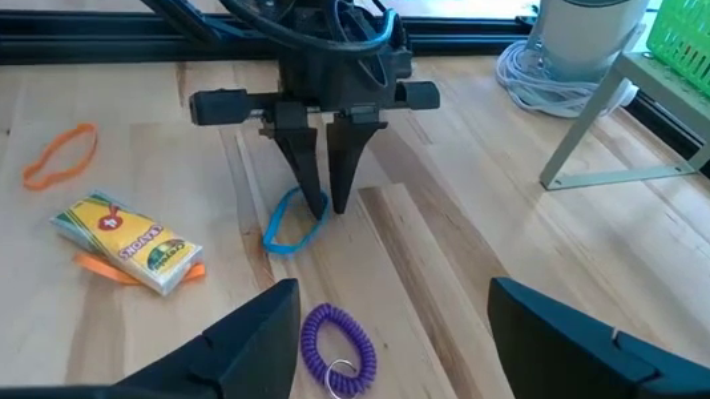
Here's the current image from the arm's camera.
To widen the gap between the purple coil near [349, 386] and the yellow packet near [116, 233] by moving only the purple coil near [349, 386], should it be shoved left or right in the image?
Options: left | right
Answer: right
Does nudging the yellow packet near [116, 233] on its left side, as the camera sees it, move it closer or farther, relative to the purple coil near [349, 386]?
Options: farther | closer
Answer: closer
